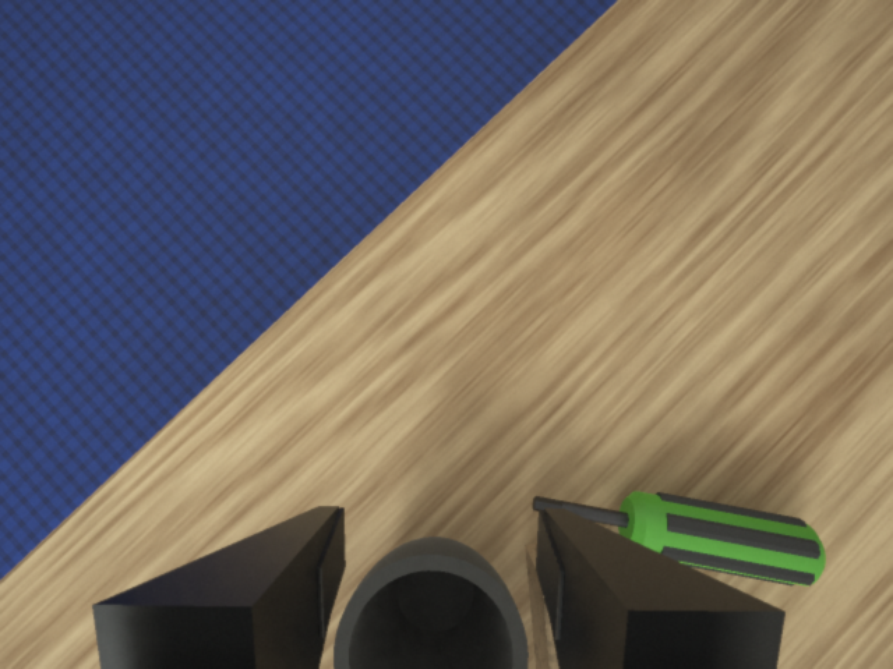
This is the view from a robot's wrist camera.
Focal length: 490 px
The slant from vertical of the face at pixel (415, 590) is 90 degrees.
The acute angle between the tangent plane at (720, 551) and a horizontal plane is 8 degrees.
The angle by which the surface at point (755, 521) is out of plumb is 38 degrees.
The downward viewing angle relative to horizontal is 85 degrees.
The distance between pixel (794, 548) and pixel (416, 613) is 14 cm.
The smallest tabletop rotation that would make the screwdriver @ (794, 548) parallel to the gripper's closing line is 10 degrees.
